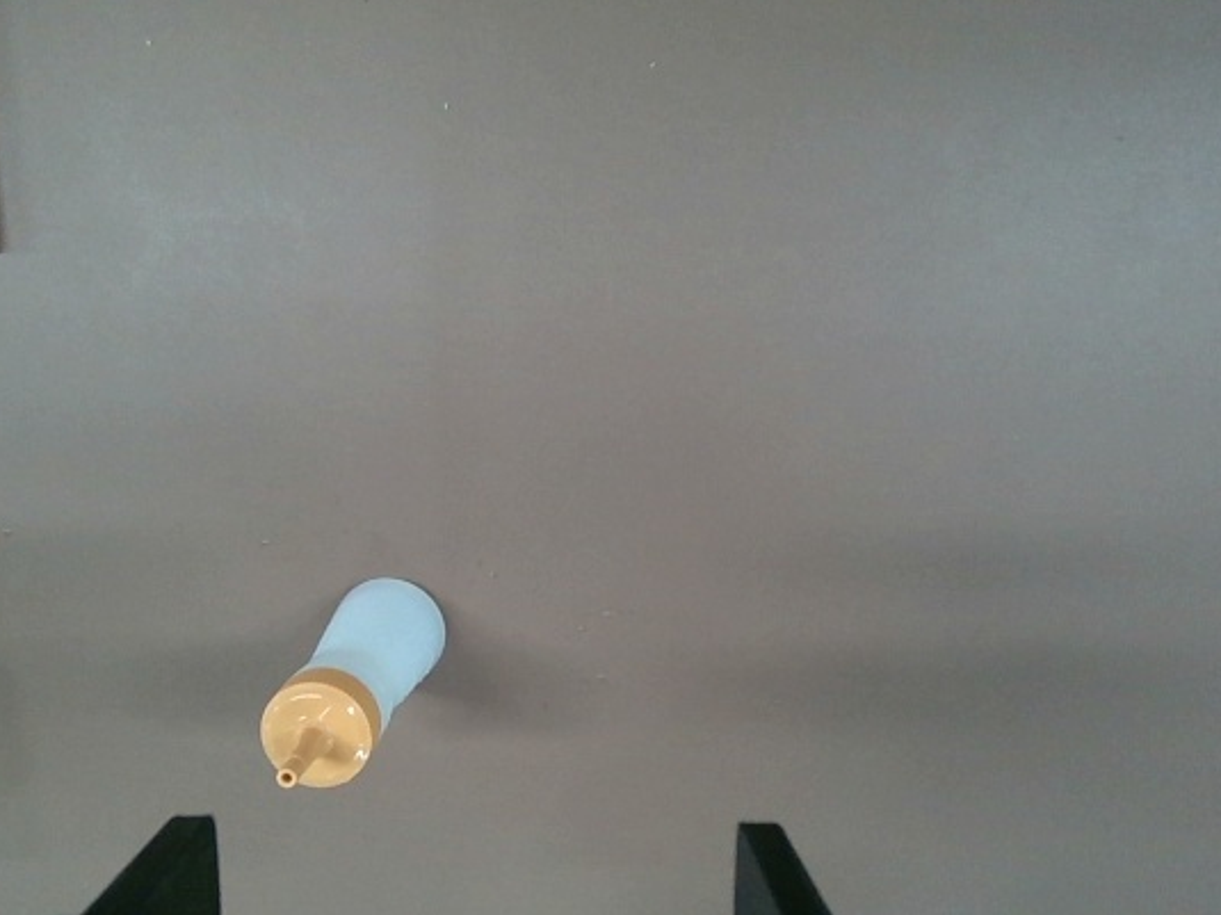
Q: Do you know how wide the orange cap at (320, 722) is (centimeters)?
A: Just about 5.5 cm.
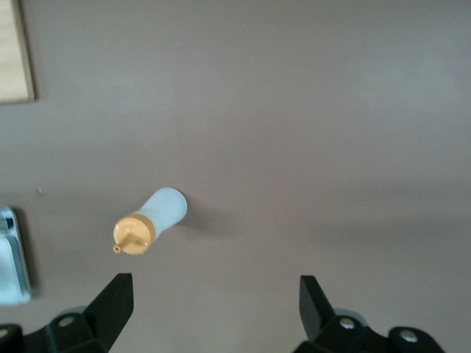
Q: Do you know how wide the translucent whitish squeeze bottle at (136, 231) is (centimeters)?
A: Just about 4.8 cm.
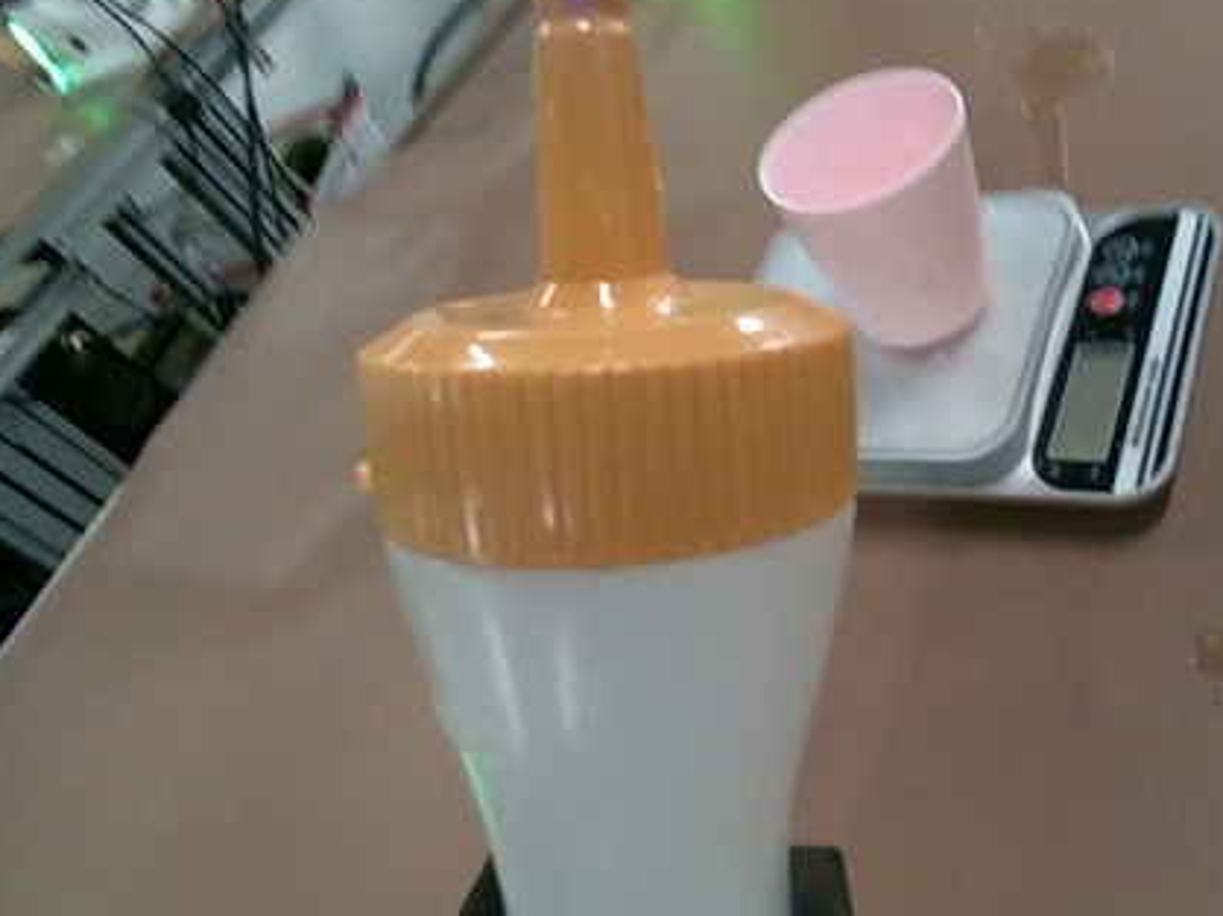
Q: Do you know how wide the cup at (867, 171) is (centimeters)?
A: Just about 6.8 cm.
